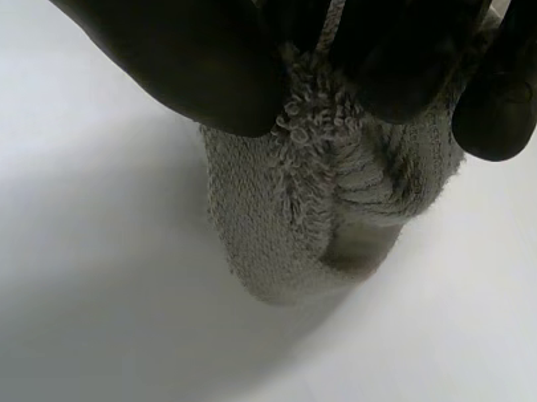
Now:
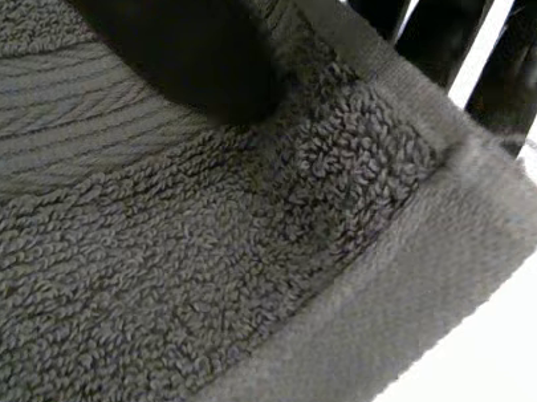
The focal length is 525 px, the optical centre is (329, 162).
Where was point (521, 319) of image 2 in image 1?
out of view
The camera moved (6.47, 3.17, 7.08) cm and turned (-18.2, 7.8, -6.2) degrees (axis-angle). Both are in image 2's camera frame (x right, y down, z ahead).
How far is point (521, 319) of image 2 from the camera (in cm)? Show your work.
Same point in image 1: out of view, so can't triangulate
Depth by eye ≈ 31.7 cm
